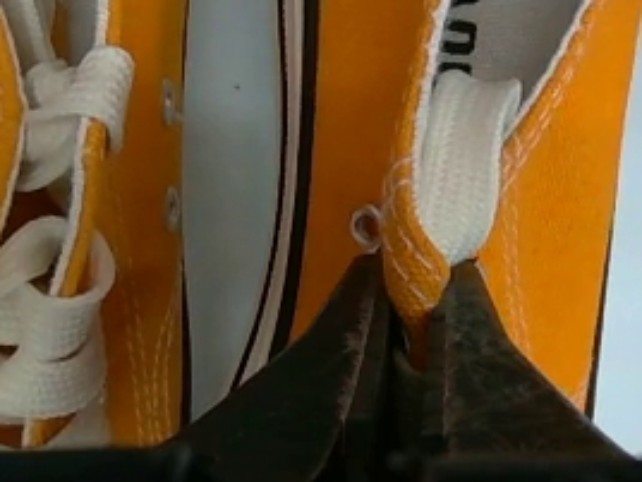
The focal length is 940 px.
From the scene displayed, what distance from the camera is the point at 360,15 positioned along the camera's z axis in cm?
13.0

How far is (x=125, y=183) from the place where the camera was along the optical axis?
151mm

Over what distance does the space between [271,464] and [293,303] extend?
82 mm

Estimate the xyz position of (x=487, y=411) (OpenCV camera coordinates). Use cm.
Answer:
(1.5, 1.6, 8.6)

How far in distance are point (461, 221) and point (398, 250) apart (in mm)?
10

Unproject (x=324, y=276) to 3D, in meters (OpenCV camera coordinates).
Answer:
(0.001, 0.005, 0.146)

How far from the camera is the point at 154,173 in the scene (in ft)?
0.541

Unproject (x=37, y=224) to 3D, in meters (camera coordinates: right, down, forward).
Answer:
(-0.040, -0.003, 0.142)

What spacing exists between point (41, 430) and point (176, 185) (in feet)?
0.158

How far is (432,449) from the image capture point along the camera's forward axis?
3.09 inches

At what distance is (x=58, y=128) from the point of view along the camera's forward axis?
0.132 meters

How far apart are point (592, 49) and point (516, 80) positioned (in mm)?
19

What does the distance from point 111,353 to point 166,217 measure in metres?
0.026

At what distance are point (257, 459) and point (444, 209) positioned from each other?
0.057m

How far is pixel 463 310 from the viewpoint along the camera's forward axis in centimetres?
11.7

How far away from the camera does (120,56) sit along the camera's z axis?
129mm

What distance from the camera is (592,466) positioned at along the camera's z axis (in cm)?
3.3

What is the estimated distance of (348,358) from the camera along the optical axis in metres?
0.103
